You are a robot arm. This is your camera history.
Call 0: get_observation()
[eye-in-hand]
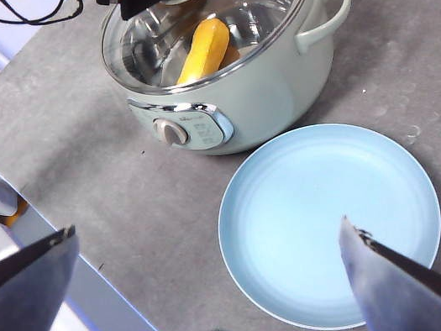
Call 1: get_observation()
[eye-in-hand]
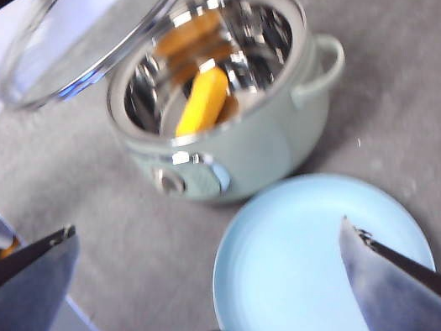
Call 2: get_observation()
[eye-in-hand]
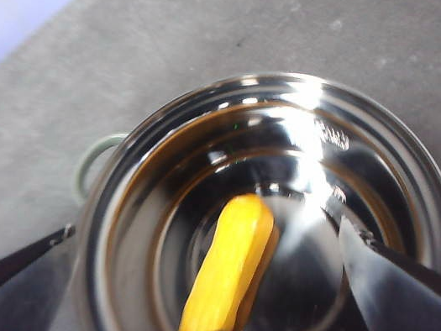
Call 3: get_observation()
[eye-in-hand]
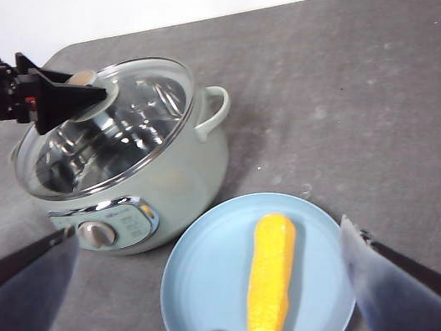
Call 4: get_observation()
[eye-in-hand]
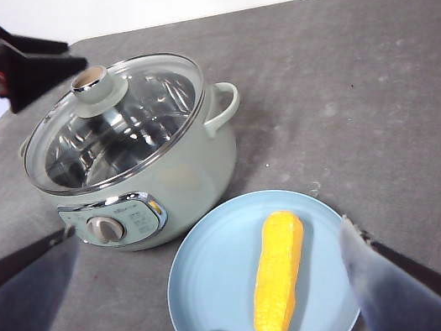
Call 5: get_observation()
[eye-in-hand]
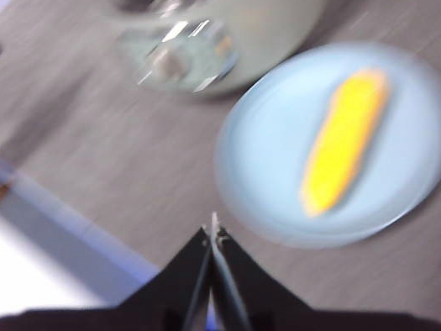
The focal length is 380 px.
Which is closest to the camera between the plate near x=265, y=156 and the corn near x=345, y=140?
The corn, by the look of it.
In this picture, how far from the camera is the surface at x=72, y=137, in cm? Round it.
It's 50 centimetres away.
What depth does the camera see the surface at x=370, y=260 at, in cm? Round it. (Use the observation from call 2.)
Somewhere near 11 centimetres.
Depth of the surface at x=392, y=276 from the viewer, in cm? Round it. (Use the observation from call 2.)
Close to 10 centimetres.
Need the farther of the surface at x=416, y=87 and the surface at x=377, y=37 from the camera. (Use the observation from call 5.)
The surface at x=377, y=37 is further.
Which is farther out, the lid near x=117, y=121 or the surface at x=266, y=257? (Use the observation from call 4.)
The lid near x=117, y=121 is further away.
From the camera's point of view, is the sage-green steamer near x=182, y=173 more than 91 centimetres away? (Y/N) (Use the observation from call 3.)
N
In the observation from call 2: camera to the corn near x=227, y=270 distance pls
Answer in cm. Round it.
28 centimetres from the camera.
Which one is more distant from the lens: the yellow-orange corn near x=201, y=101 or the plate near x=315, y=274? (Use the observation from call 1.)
I'd go with the yellow-orange corn.
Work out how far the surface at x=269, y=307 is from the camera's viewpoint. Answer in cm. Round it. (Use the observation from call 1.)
37 centimetres, roughly.
